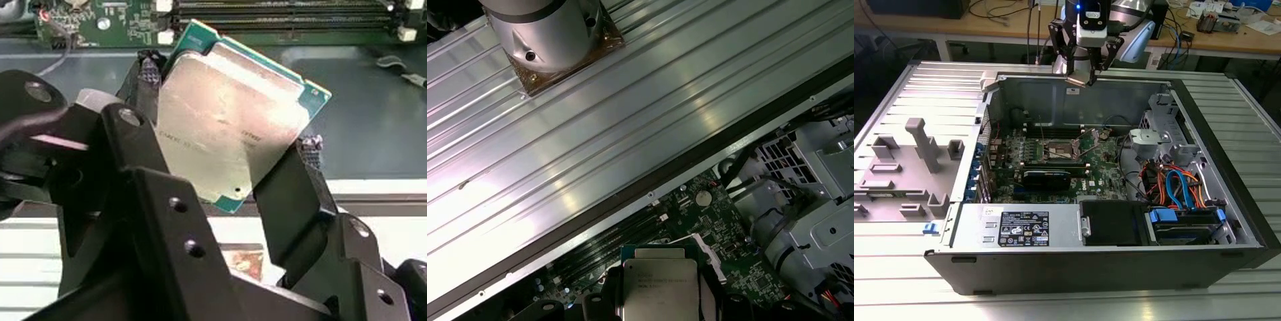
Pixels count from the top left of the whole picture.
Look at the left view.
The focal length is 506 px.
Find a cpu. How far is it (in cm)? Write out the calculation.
Position in the image: (239, 129)
Endpoints: (159, 88), (282, 154)
Apparent span = sqrt((282 - 159)^2 + (154 - 88)^2) = 140 px
Physical span: about 4.3 cm
Distance from the camera = focal length * physical span / apparent span = 506 * 4.3 / 140 = 15.5 cm
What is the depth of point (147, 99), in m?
0.134
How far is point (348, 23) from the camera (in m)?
0.313
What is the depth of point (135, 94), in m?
0.135
